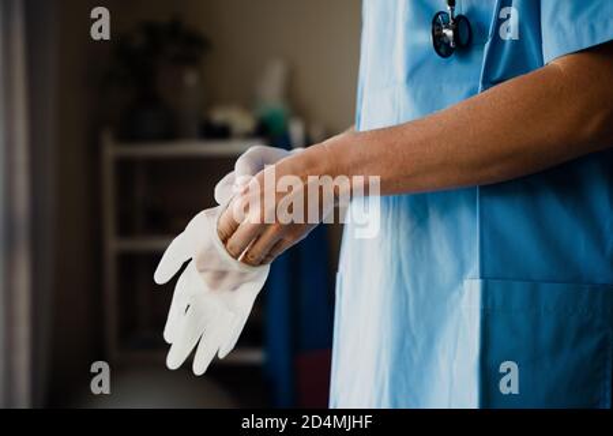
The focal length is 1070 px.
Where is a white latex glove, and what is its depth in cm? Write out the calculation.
Pixel: (206, 293)
Endpoints: (203, 372), (210, 209)
Size in pixels = √((210 − 203)² + (372 − 209)²) = 163 px
Actual size ≈ 21.0 cm
Distance = focal length × actual size ÷ size in pixels = 1070 × 21.0 ÷ 163 = 137.9 cm
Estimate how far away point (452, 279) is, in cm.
137.1
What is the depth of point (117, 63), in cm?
272.8
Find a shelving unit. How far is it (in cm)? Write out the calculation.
Pixel: (150, 240)
Endpoints: (139, 360), (155, 145)
Size in pixels = √((155 − 139)² + (360 − 145)²) = 216 px
Actual size ≈ 53.9 cm
Distance = focal length × actual size ÷ size in pixels = 1070 × 53.9 ÷ 216 = 267.0 cm
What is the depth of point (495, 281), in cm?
134.3
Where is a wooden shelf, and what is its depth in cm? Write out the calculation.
Pixel: (183, 149)
Endpoints: (109, 151), (260, 143)
Size in pixels = √((260 − 109)² + (151 − 143)²) = 151 px
Actual size ≈ 37.4 cm
Distance = focal length × actual size ÷ size in pixels = 1070 × 37.4 ÷ 151 = 265.0 cm
